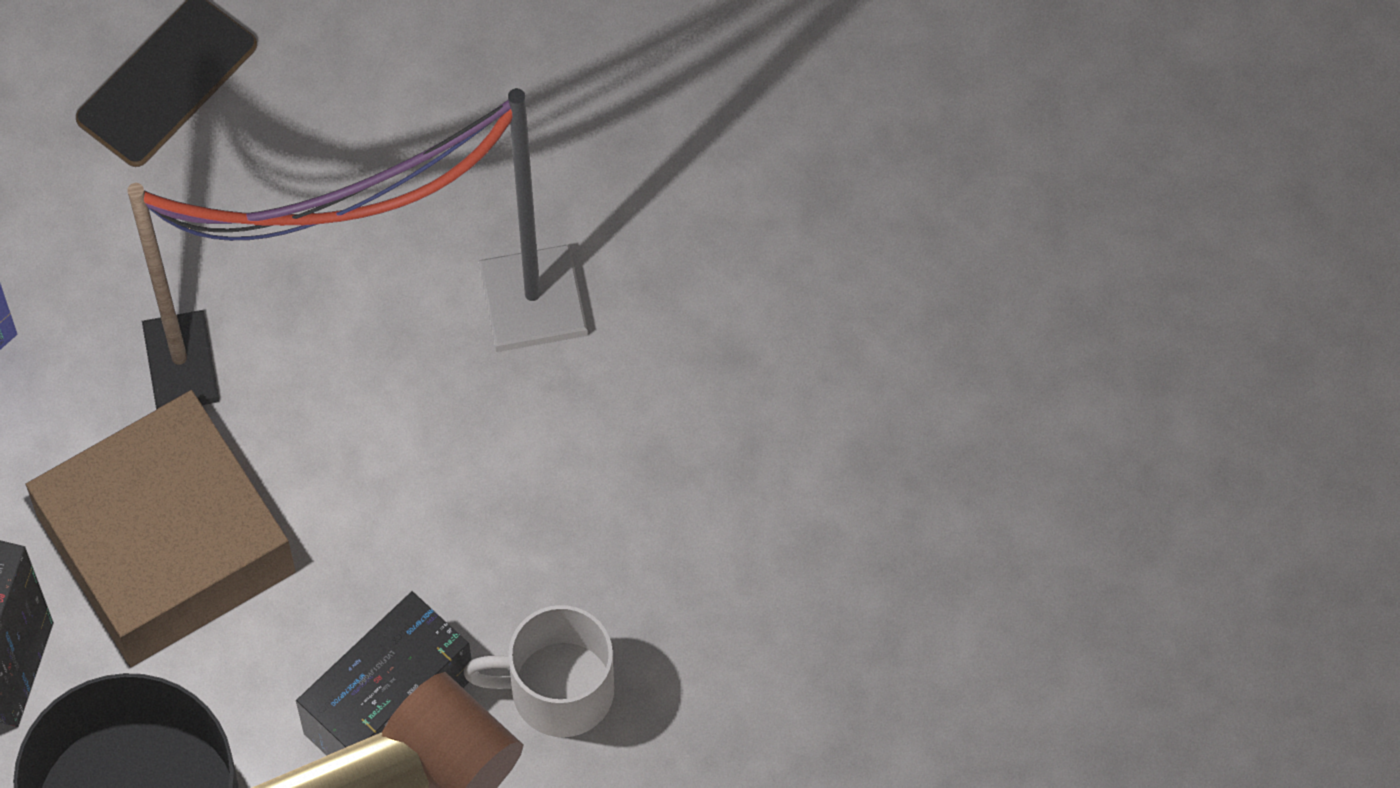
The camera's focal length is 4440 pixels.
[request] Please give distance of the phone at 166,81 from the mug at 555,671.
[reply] 2.1 ft
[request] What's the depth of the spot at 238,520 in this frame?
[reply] 11.6 ft
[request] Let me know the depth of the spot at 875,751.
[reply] 11.6 ft
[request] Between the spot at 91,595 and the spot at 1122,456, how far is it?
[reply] 2.8 ft
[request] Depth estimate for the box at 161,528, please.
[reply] 11.6 ft
